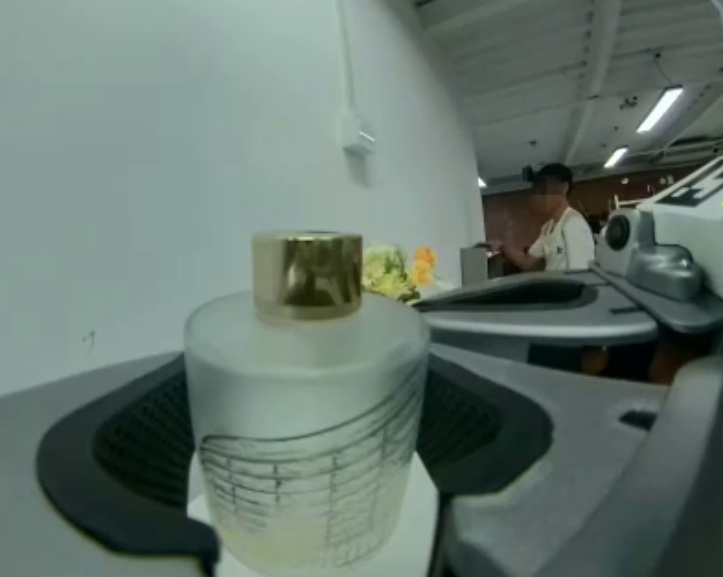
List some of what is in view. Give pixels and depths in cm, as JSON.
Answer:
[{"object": "bottle", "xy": [306, 434], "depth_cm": 6.4}]

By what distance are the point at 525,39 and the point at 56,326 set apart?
9.228 feet

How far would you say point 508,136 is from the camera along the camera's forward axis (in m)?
3.380

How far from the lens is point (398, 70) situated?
0.863 m

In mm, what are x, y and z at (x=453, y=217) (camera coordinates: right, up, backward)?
(469, 339, -1363)

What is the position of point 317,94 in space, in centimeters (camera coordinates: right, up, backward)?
(-8.0, 40.2, -48.1)

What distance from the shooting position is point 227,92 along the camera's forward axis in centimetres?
31.3

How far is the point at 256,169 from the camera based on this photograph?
0.377m

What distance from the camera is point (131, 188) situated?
0.759 ft

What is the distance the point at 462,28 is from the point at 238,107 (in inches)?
78.13

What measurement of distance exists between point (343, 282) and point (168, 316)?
31.7cm

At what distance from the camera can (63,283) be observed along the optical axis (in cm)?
18.6

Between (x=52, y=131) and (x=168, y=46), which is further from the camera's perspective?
(x=168, y=46)

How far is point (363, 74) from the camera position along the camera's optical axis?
0.640m

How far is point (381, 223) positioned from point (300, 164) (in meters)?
0.310

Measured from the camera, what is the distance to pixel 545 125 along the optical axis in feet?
9.877

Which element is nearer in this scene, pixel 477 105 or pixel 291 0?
pixel 291 0
